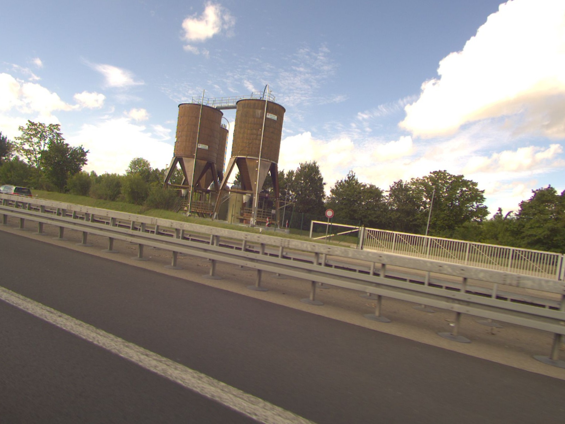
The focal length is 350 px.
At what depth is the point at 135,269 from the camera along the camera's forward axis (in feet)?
26.3

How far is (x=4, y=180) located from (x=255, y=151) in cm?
4036

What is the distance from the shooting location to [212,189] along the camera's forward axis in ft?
176

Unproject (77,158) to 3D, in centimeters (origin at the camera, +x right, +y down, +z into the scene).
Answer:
(-2697, -678, 4476)

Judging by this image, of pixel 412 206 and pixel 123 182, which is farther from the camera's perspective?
pixel 412 206

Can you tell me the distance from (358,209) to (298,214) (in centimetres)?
1132

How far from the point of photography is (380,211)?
50.1 meters

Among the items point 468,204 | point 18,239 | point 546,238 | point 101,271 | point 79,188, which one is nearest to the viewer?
point 101,271

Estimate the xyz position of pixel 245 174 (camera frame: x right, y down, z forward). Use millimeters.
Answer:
(-4724, -4612, 44367)

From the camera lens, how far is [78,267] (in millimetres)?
7350

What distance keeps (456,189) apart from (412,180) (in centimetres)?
618

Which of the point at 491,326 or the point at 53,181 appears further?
the point at 53,181

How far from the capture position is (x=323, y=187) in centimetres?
5836

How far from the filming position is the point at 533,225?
3805cm

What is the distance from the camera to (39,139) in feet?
166

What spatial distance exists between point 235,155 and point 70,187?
21.6 metres

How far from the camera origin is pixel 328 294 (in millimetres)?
8582

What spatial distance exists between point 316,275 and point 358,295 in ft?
9.03

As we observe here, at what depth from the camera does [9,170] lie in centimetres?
5223

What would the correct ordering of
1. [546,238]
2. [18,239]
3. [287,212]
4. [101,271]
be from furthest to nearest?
1. [287,212]
2. [546,238]
3. [18,239]
4. [101,271]

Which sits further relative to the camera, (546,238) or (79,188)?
(79,188)

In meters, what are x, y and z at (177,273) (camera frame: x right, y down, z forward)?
(-2.55, 1.44, 8.30)

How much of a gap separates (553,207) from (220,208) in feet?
134
